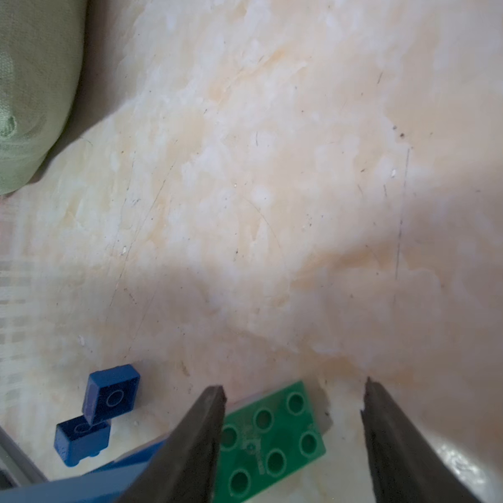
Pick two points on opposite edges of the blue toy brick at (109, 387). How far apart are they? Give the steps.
Actual span ≈ 3.8 cm
Opposite edges: (105, 370), (116, 416)
Span in pixels = sqrt((116 - 105)^2 + (416 - 370)^2) = 47 px
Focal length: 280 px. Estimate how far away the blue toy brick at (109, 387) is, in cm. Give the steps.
Distance = focal length * actual span / span in pixels = 280 * 3.8 / 47 = 22.6 cm
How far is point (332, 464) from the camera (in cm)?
14.3
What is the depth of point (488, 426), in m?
0.110
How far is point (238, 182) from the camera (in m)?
0.196
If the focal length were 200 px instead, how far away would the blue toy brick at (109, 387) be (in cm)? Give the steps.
Distance = focal length * actual span / span in pixels = 200 * 3.8 / 47 = 16.2 cm
